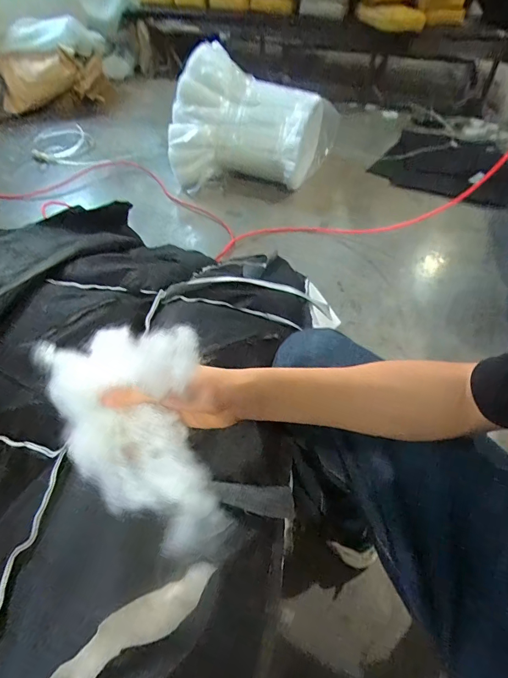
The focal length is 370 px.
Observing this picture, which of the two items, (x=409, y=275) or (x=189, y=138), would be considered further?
(x=189, y=138)

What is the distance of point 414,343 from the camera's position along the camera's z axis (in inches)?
43.56

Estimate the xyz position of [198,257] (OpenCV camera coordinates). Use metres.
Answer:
(-0.149, -0.218, 0.989)

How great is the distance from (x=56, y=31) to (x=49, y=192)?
3.487ft

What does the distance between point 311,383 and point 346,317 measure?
2.812 feet

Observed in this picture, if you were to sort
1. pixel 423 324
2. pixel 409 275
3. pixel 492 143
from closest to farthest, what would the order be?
pixel 423 324 < pixel 409 275 < pixel 492 143

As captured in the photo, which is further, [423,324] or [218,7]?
[218,7]

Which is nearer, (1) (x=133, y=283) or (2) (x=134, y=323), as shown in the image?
(2) (x=134, y=323)

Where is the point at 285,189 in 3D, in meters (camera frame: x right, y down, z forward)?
(0.130, -0.627, 1.547)

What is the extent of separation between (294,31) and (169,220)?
1681 millimetres

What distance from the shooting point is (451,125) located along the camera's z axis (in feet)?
6.564

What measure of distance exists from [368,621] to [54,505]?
589 millimetres

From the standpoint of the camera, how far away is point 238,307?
1.943 feet

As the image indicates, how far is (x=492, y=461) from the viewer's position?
388mm

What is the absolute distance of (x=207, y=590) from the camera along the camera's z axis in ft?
1.136

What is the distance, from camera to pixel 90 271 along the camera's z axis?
2.108 feet

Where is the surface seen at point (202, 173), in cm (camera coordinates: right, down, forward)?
(-21.9, -70.6, 157.5)

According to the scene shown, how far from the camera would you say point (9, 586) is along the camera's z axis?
0.326 meters

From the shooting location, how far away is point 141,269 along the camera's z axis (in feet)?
2.174

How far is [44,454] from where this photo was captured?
41.4cm

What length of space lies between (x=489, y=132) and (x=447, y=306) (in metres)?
1.500

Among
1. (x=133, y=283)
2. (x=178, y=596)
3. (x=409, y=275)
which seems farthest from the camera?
(x=409, y=275)

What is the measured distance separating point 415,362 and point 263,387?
158 millimetres
